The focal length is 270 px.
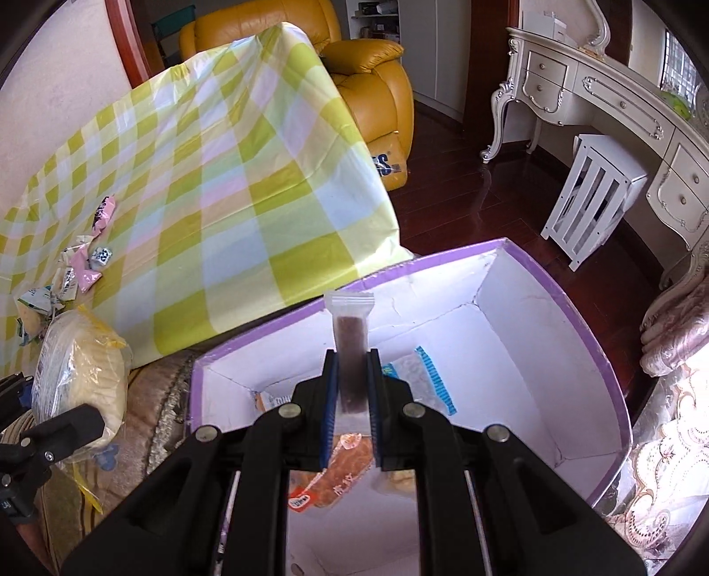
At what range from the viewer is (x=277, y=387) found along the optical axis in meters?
0.266

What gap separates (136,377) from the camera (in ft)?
0.534

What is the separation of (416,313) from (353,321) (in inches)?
7.02

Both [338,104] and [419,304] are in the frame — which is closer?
[338,104]

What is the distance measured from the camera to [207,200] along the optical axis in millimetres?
257

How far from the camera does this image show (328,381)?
96 millimetres

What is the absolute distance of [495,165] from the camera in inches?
49.17

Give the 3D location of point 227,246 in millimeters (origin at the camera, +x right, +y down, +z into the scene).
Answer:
(-107, -39, 214)

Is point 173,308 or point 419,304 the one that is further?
point 419,304

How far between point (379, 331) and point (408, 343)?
0.126 ft

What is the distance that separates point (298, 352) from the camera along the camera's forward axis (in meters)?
0.252

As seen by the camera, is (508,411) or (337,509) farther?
(508,411)

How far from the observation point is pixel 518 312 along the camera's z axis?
9.71 inches

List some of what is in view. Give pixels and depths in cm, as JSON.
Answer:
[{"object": "brown stick packet", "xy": [351, 341], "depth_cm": 12.0}, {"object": "purple box", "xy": [568, 309], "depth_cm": 18.3}, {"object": "checked tablecloth", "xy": [248, 186], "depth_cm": 25.7}]

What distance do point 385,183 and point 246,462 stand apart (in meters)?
1.055

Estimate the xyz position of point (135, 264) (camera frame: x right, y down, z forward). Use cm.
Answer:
(-23.3, -2.9, 22.2)

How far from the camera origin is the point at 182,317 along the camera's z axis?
182 millimetres

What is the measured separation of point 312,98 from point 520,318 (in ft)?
1.007
